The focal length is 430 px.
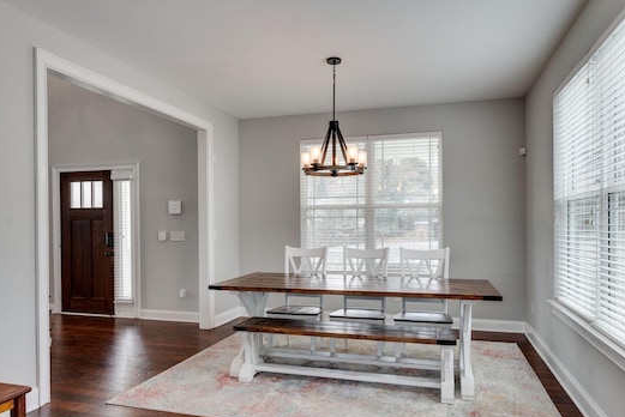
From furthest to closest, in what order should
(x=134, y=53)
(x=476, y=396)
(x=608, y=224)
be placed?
(x=134, y=53)
(x=476, y=396)
(x=608, y=224)

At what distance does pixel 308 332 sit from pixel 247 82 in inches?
103

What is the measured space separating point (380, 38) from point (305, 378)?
8.94 feet

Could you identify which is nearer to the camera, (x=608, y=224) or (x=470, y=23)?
(x=608, y=224)

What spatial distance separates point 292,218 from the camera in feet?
18.5

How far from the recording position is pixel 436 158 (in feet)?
16.8

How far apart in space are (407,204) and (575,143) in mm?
2241

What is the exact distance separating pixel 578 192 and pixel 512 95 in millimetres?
2125

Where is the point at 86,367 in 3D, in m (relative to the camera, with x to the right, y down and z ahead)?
(-1.96, 1.39, 3.72)

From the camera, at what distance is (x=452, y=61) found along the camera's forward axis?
3.86 metres

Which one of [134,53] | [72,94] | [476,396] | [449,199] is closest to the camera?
[476,396]

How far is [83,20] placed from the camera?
3.12 m

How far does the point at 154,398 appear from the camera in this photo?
2984 mm

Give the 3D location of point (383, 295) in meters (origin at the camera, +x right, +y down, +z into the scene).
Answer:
(0.50, 0.62, 3.01)

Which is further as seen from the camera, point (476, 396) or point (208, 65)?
point (208, 65)

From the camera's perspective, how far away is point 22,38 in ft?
9.79

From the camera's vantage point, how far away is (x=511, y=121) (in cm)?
492

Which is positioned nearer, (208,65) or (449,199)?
(208,65)

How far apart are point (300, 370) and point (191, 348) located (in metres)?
1.53

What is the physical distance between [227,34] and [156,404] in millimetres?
2721

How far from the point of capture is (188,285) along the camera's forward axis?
18.1ft

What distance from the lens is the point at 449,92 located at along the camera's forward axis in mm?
4752

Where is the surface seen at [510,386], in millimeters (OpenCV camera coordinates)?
(1475, 1328, 3111)
